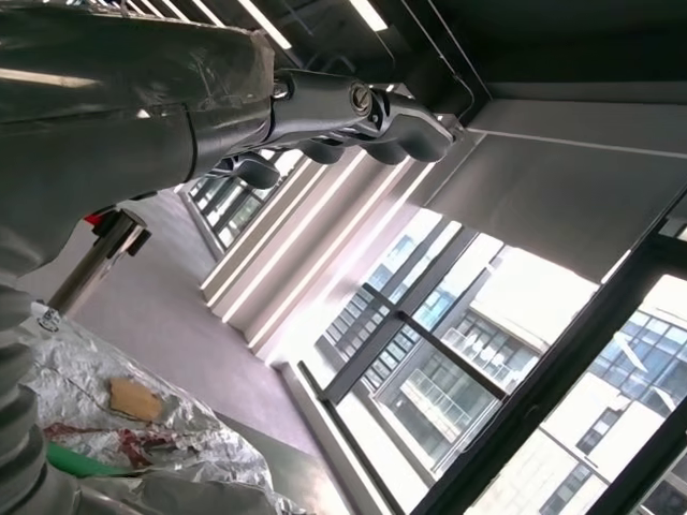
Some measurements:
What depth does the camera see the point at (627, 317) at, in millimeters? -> About 2610 millimeters from the camera.
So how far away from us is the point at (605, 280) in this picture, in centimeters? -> 271.6 centimeters.
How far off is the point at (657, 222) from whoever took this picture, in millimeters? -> It's 2683 millimeters away.
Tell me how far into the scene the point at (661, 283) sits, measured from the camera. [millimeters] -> It's about 2623 millimeters away.
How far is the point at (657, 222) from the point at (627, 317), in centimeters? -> Somewhere around 56.0 centimeters.
